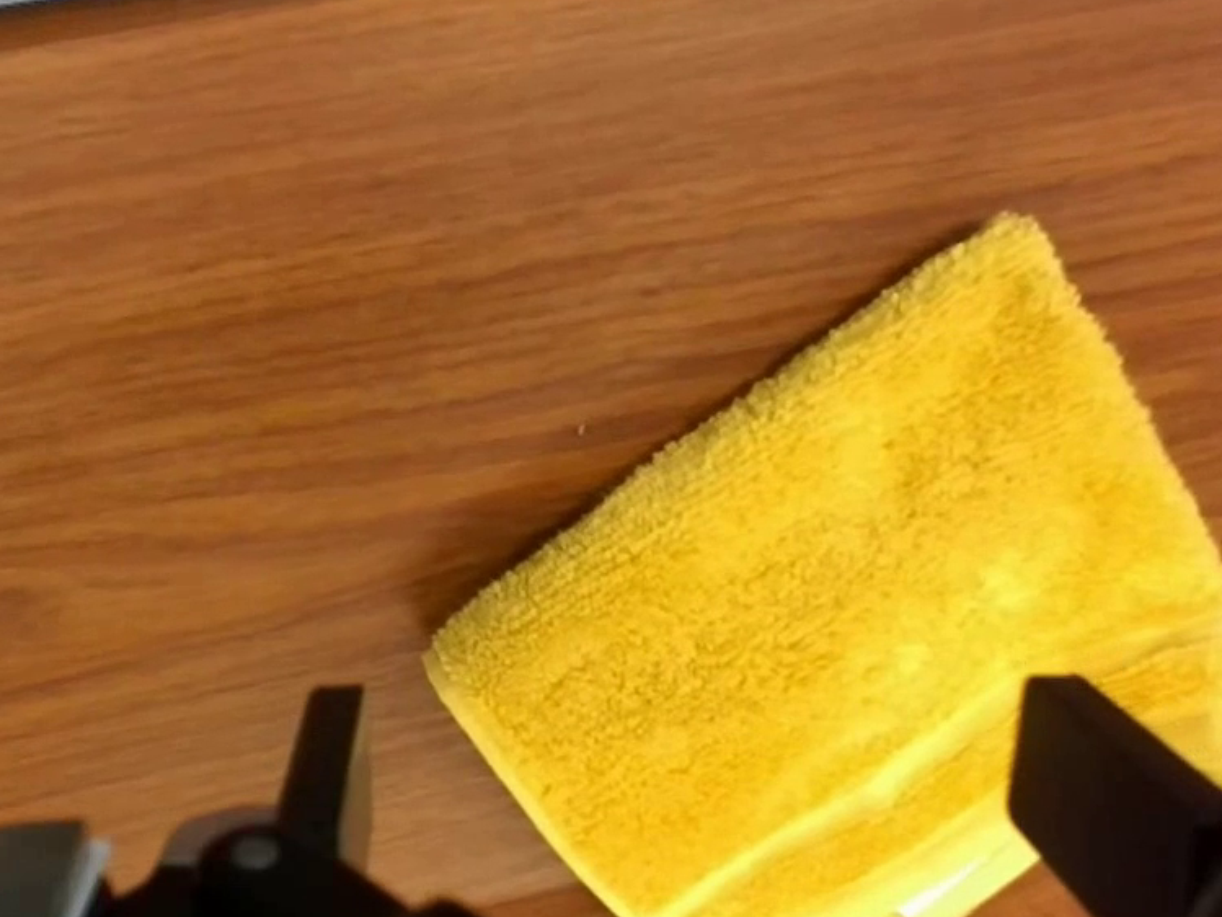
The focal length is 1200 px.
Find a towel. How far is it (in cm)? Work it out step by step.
Pixel: (800, 601)
Edges: (556, 854), (1180, 475)
Size in the image = √((1180 - 556)² + (854 - 475)²) = 730 px
Actual size ≈ 18.8 cm
Distance = focal length × actual size / size in the image = 1200 × 18.8 / 730 = 30.9 cm
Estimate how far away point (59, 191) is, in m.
0.253
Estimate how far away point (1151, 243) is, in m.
0.301
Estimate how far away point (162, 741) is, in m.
0.316
